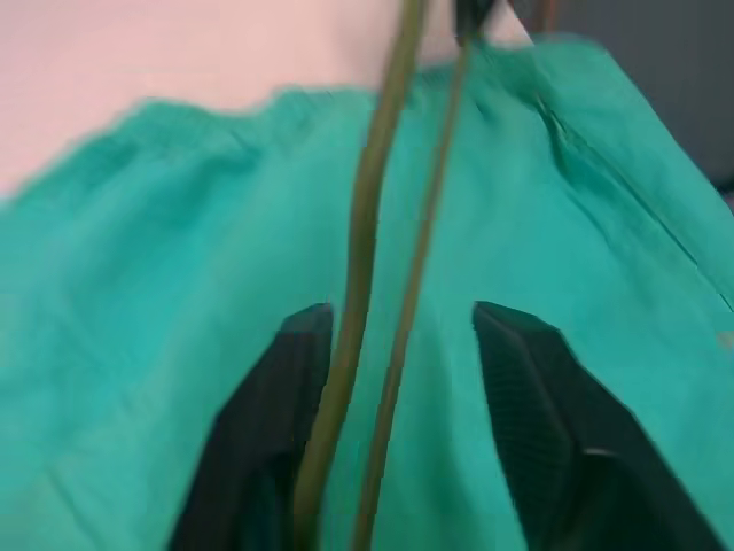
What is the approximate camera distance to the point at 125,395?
160mm

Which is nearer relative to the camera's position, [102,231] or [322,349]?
[322,349]

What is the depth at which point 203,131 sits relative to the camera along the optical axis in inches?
8.99

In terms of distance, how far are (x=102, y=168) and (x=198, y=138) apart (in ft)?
0.177

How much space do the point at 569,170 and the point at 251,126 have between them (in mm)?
152

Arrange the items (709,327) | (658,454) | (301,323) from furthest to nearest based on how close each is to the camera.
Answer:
(709,327), (301,323), (658,454)

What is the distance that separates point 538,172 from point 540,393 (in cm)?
14.5

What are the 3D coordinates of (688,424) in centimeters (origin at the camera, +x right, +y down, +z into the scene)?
(9.9, 4.5, 13.9)

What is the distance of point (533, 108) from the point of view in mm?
211

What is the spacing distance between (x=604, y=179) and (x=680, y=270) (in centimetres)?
4.8

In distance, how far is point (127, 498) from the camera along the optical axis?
140 mm

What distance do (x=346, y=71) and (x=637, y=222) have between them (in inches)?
6.99

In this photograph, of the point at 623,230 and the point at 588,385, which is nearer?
the point at 588,385

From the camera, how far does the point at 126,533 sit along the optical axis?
0.445ft

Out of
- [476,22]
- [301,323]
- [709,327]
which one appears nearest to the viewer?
[301,323]

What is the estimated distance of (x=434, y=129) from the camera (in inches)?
8.20

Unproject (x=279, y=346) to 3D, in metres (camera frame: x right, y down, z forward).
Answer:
(-0.016, 0.012, 0.081)

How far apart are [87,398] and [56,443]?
1.7 centimetres

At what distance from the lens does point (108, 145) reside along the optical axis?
0.775ft

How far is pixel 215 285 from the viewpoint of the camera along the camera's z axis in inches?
6.84

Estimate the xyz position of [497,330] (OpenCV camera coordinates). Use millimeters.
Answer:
(25, 10, 88)

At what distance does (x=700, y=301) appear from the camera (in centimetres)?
15.3

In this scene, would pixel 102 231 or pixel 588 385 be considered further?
pixel 102 231
